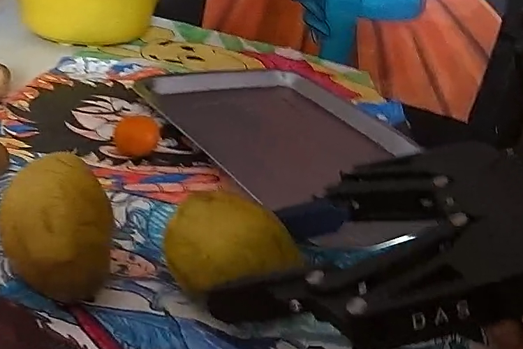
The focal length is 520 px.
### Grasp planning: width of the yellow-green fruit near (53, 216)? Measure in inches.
2.0 inches

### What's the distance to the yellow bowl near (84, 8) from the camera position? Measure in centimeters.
55.2 centimeters

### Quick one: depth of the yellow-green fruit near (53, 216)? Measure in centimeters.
20.9 centimeters

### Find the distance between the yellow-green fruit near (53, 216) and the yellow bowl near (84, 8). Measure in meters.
0.430 meters

